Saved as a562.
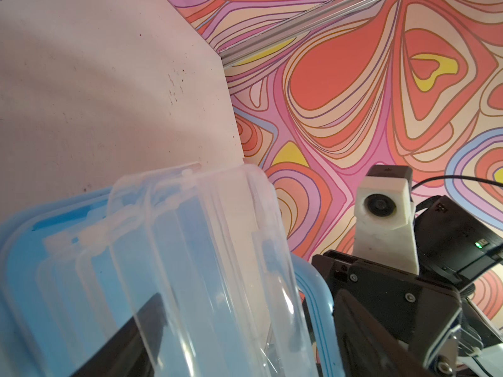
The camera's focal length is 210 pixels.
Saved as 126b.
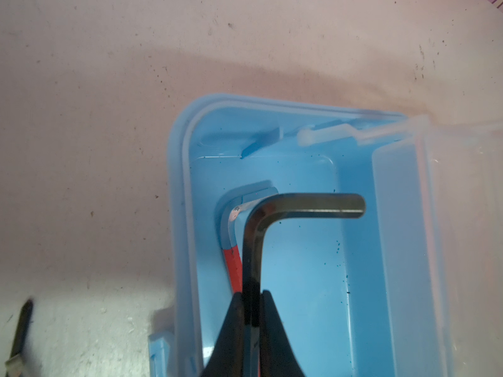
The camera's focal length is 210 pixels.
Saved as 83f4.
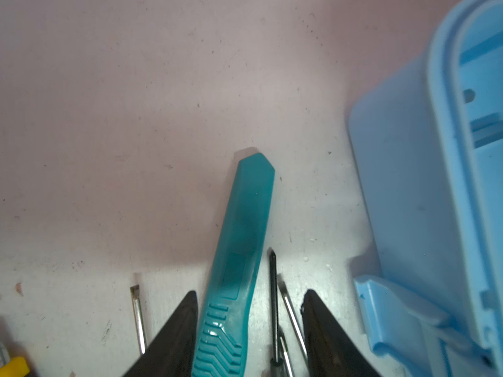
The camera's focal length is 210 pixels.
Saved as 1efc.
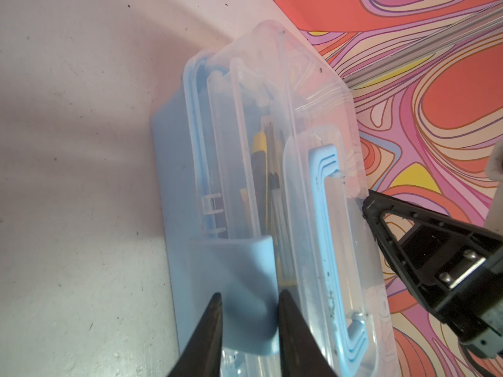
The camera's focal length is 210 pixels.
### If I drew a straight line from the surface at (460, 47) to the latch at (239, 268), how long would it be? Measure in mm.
816 millimetres

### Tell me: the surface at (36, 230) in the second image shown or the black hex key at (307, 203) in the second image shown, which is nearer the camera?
the black hex key at (307, 203) in the second image shown

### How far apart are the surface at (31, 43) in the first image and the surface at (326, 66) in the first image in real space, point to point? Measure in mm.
634 millimetres

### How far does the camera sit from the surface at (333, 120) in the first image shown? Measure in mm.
620 millimetres

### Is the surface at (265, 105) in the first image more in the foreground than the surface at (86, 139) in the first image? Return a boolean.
false

